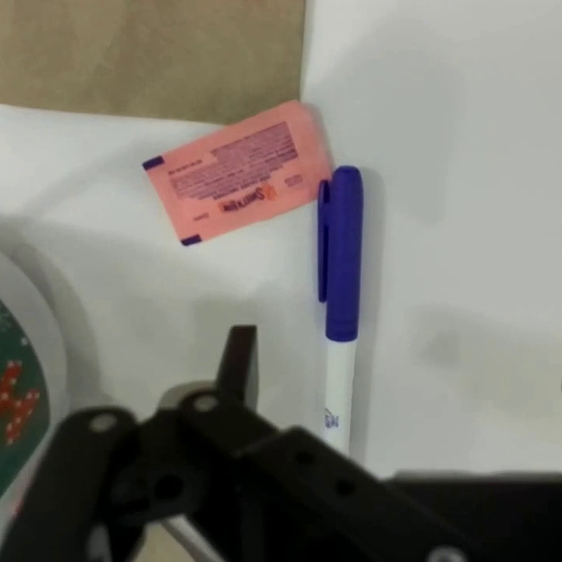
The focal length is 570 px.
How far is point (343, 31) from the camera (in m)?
0.190
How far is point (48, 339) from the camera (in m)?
0.194
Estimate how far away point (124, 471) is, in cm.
9.9
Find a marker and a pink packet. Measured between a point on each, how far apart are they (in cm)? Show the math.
Marker: at (341, 192), depth ~ 19.7 cm
Pink packet: at (247, 172), depth ~ 20.3 cm
Offset in the image plane ~ 3.4 cm
Depth offset = 20.3 - 19.7 = 0.6 cm
Straight-line distance = sqrt(offset in the image plane**2 + depth offset**2) = sqrt(3.4**2 + 0.6**2) = 3.5 cm
